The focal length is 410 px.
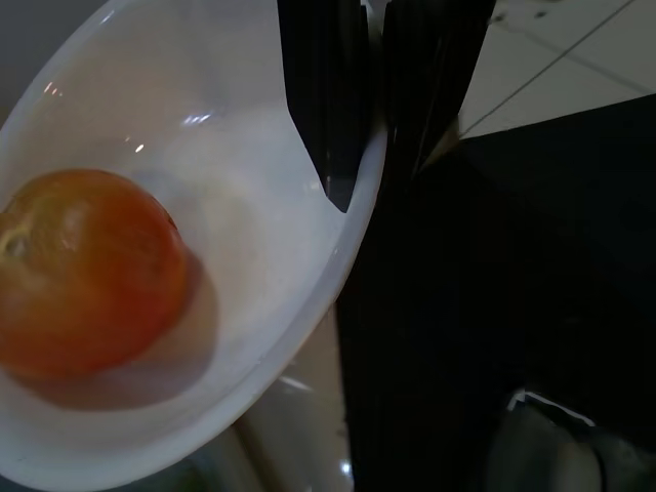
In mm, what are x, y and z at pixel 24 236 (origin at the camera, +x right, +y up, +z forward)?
(-77, 4, 102)

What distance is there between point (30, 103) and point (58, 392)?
119 mm

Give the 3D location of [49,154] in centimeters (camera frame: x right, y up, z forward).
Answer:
(-11.3, 4.0, 16.4)

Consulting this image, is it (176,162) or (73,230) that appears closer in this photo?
(73,230)

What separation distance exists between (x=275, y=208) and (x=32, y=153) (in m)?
0.108

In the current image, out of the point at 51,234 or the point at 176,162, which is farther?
the point at 176,162

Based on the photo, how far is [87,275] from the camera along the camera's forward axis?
105 millimetres

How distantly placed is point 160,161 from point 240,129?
3.9 centimetres

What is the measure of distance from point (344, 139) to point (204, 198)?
9.0cm

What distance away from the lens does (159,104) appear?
0.166m

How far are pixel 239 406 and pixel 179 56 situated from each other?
136 mm

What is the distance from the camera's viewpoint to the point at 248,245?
0.437ft

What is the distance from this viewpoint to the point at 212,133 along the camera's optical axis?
160 mm

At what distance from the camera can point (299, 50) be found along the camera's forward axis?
0.063m

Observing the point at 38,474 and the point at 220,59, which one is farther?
the point at 220,59

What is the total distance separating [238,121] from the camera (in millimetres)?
155

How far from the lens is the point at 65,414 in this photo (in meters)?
0.109

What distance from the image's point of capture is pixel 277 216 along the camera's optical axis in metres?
0.132

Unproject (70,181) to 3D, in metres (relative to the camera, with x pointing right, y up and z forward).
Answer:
(-0.072, 0.020, 0.113)

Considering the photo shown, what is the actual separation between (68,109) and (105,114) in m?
0.014

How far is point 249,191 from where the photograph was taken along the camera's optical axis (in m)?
0.143
